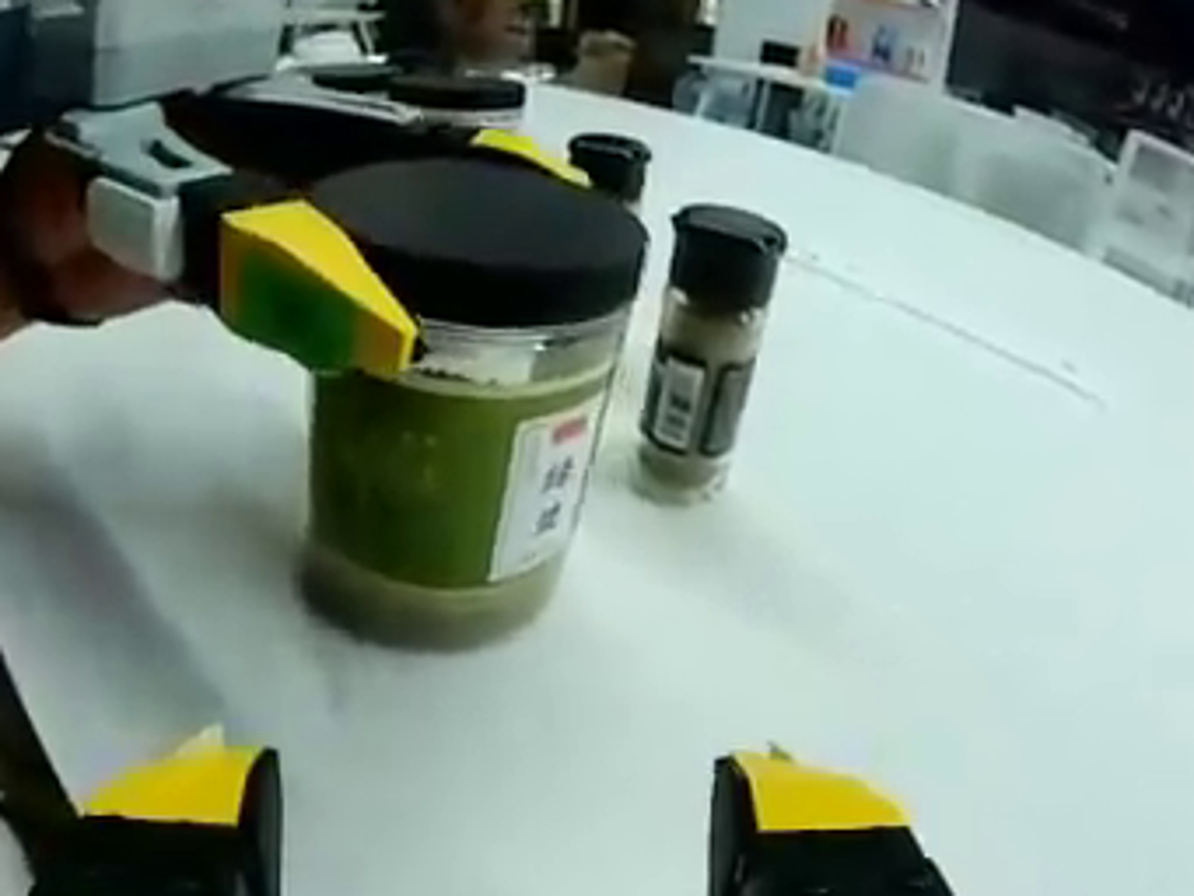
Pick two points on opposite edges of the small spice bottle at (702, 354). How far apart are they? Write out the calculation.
True size ≈ 3.4 cm
Opposite edges: (656, 347), (753, 363)
Size in the image = √((753 - 656)² + (363 - 347)²) = 98 px
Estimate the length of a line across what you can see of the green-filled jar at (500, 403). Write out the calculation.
True size ≈ 7.0 cm
Opposite edges: (318, 398), (605, 406)
Size in the image = √((605 - 318)² + (406 - 398)²) = 287 px
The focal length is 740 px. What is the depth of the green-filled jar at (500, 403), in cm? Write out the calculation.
Depth = focal length · true size / size in the image = 740 · 7.0 / 287 = 18.0 cm
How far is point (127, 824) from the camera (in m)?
0.077
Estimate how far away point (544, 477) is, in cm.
18.1
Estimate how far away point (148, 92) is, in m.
0.188
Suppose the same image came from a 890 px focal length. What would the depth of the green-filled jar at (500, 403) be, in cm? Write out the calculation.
Depth = focal length · true size / size in the image = 890 · 7.0 / 287 = 21.7 cm
